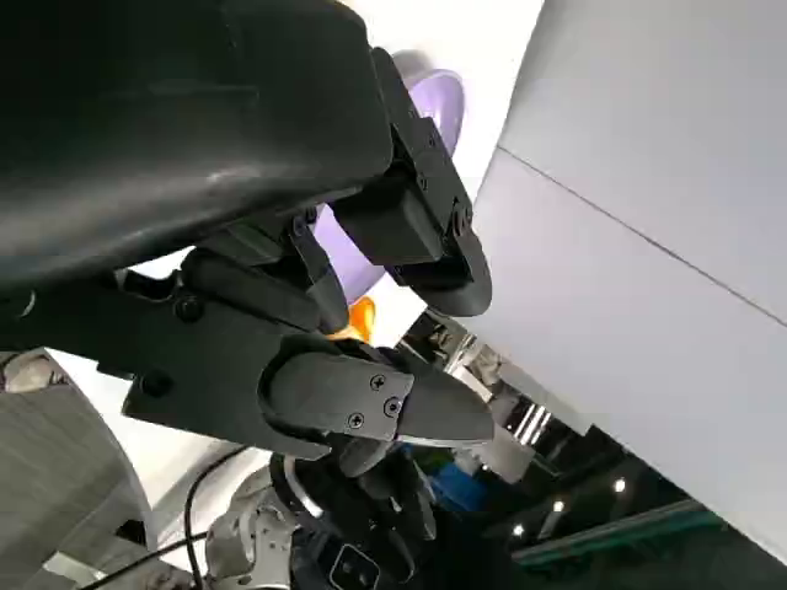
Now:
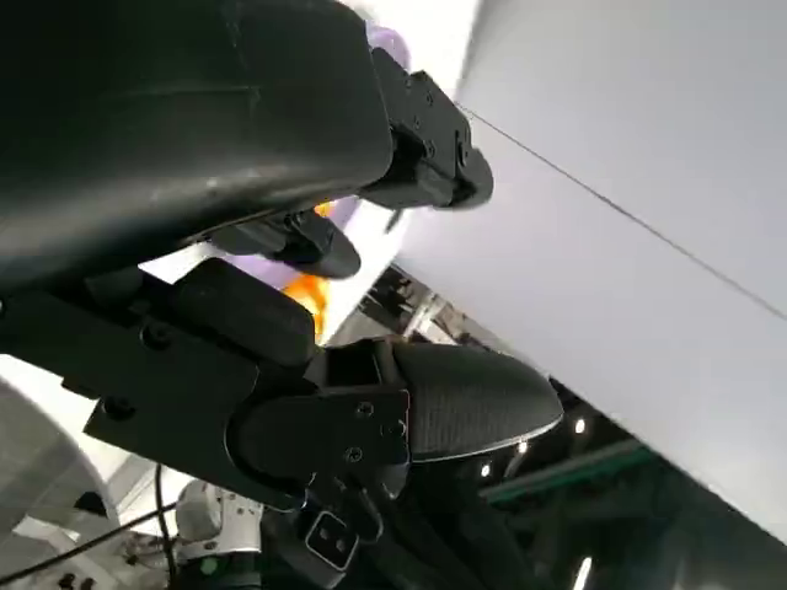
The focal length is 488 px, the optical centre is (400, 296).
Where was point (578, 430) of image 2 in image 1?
[618, 489]
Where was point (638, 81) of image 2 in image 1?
[685, 122]
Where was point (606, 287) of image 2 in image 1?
[653, 329]
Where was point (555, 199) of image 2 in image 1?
[599, 239]
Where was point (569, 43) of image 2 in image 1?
[614, 86]
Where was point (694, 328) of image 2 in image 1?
[750, 375]
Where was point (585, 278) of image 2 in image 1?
[631, 320]
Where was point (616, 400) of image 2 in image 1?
[665, 451]
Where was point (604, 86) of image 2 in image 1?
[649, 127]
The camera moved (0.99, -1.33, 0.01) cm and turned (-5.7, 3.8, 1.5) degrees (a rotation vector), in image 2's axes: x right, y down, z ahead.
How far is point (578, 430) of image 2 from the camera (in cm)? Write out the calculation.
Match in image 1: (618, 489)
Lens distortion: small
With the camera's turn undone = (618, 489) rotated by (5.7, -3.8, -1.5) degrees = (578, 426)
Disparity in y = 426 - 430 = -4 px, too small to triangulate
Estimated depth ≈ 333.8 cm
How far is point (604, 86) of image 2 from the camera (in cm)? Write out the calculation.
Match in image 1: (649, 127)
Lens distortion: small
With the camera's turn undone = (649, 127) rotated by (5.7, -3.8, -1.5) degrees = (613, 71)
Disparity in y = 71 - 86 = -15 px
Pixels from centre = 71 - 296 = -225 px
Depth = (focal length × move down - pixels from centre × move ahead) / disparity = (488 × (-1.33) - (-225) × 0.01) / (-15) = (-649.04 - (-2.25)) / (-15) = -646.79 / (-15) = 43.1 cm
